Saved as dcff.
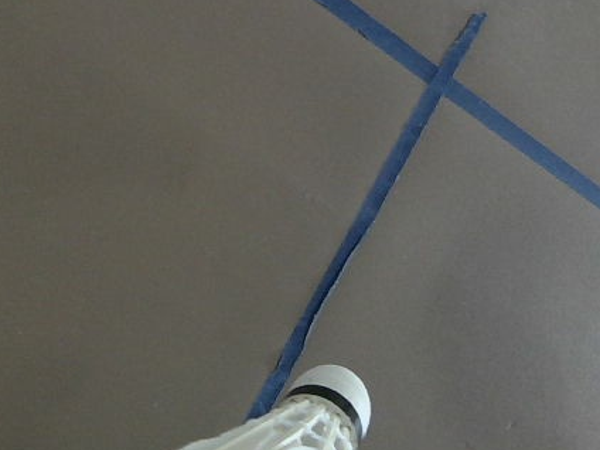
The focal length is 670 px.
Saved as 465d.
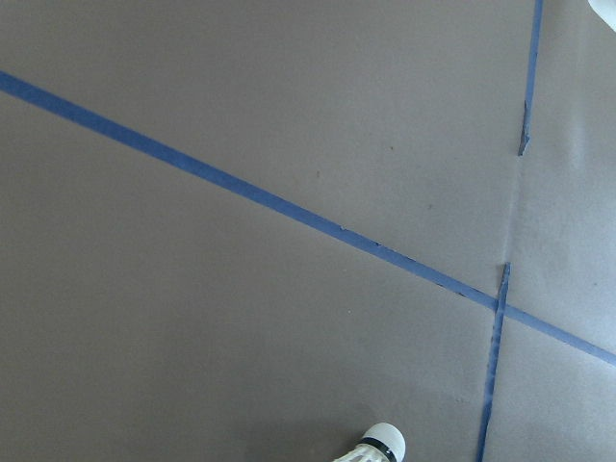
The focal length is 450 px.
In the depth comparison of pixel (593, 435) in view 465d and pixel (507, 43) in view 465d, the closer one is pixel (507, 43) in view 465d.
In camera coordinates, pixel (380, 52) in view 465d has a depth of 11.2 in.
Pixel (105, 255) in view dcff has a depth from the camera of 10.7 in.
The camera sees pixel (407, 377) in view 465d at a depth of 11.4 in.
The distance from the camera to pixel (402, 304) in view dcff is 12.7 in.
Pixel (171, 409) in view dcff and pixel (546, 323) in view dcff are 7.9 in apart.
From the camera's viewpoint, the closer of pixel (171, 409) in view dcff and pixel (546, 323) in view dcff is pixel (171, 409) in view dcff.
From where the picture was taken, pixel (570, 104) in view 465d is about 16.1 in away.
